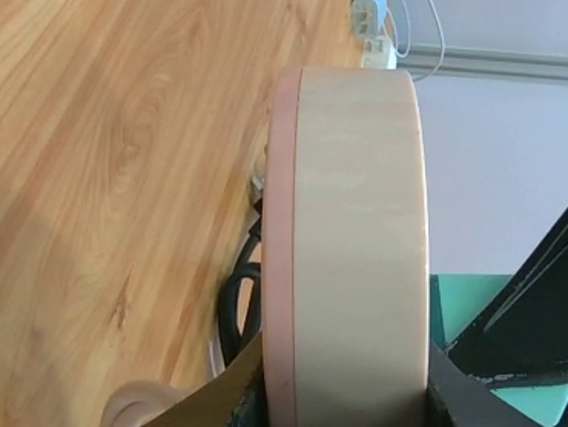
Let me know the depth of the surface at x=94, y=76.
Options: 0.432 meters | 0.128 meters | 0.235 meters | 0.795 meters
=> 0.235 meters
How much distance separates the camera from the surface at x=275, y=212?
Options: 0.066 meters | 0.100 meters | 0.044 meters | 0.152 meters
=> 0.100 meters
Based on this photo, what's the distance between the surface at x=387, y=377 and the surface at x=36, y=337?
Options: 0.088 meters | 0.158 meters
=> 0.158 meters
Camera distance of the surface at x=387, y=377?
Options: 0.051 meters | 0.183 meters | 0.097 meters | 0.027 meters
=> 0.097 meters
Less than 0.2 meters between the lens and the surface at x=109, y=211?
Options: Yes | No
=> No
